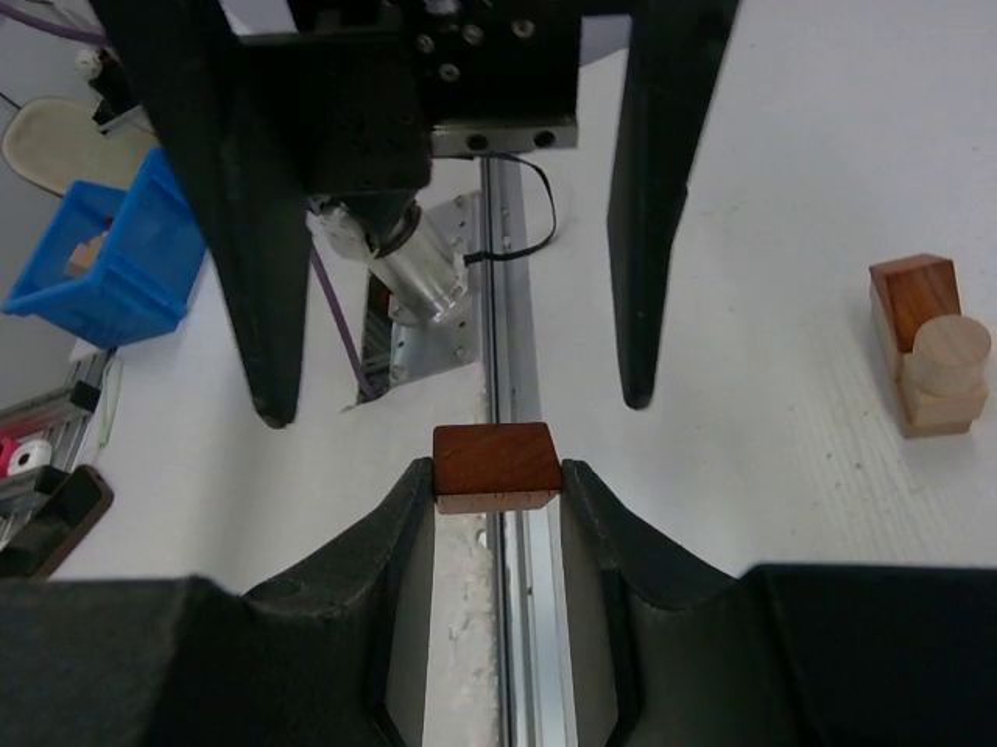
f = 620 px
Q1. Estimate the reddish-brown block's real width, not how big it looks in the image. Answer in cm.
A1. 3.0 centimeters.

